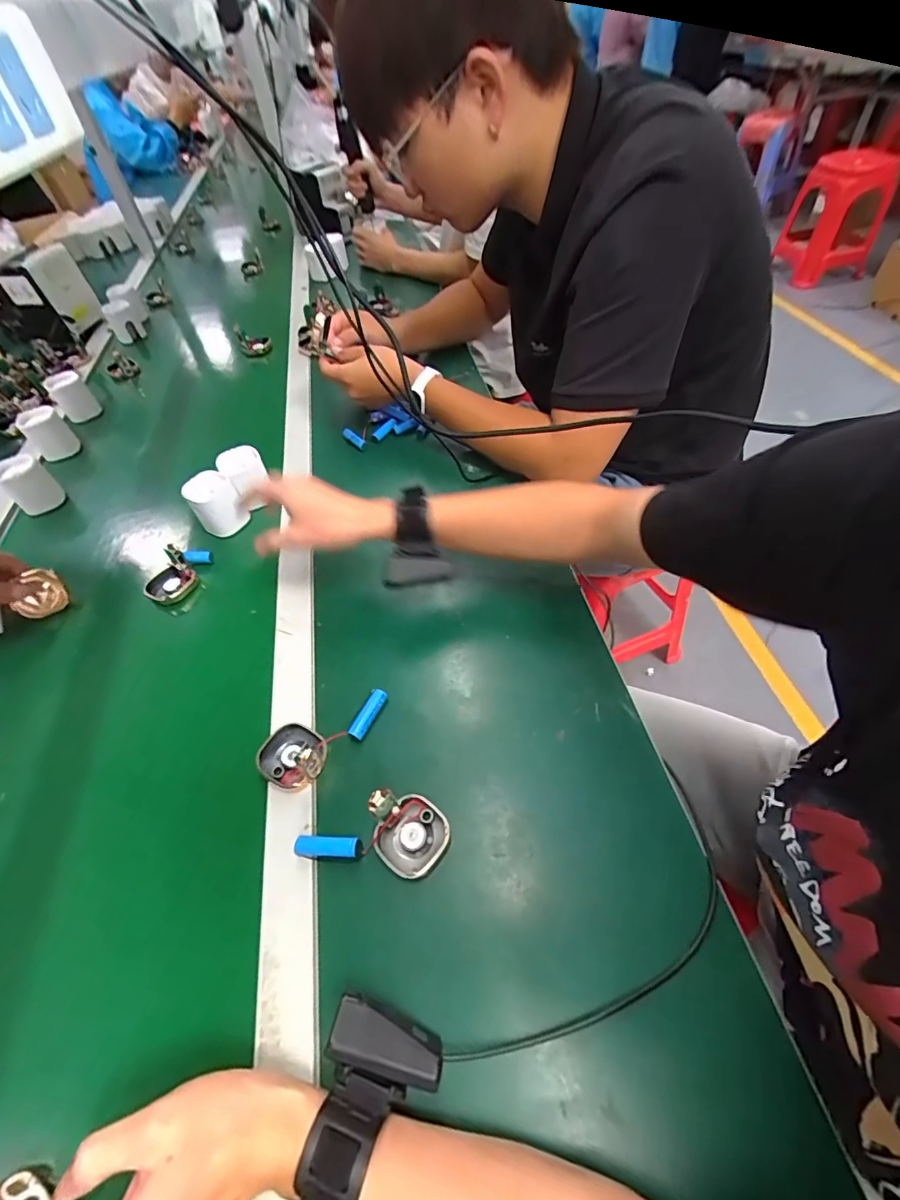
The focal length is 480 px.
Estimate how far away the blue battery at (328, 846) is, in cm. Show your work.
Endpoints: (293, 847), (363, 849)
Physical span ≈ 5.6 cm
Apparent span = √((363 − 293)² + (849 − 847)²) = 70 px
Depth = focal length × physical span ÷ apparent span = 480 × 5.6 ÷ 70 = 38.4 cm
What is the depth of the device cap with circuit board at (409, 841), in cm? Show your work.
Endpoints: (409, 794), (409, 881)
Physical span ≈ 6.8 cm
Apparent span = 881 − 794 = 87 px
Depth = focal length × physical span ÷ apparent span = 480 × 6.8 ÷ 87 = 37.5 cm
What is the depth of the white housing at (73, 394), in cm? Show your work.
Endpoints: (56, 373), (90, 421)
Physical span ≈ 10.6 cm
Apparent span = √((90 − 56)² + (421 − 373)²) = 59 px
Depth = focal length × physical span ÷ apparent span = 480 × 10.6 ÷ 59 = 86.2 cm
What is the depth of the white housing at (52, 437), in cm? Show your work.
Endpoints: (28, 409), (66, 459)
Physical span ≈ 10.4 cm
Apparent span = √((66 − 28)² + (459 − 409)²) = 63 px
Depth = focal length × physical span ÷ apparent span = 480 × 10.4 ÷ 63 = 79.2 cm
